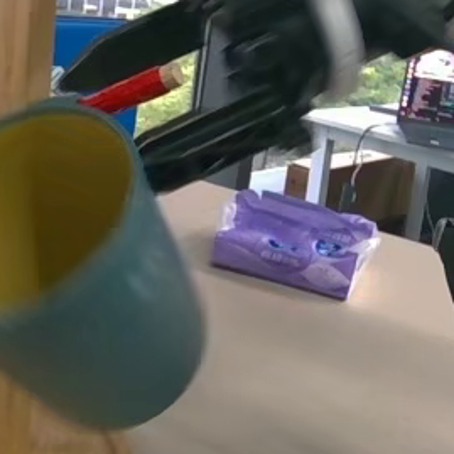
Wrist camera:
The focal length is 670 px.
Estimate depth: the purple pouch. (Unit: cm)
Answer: That's 55.2 cm.
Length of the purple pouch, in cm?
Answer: Looks like 12.0 cm.
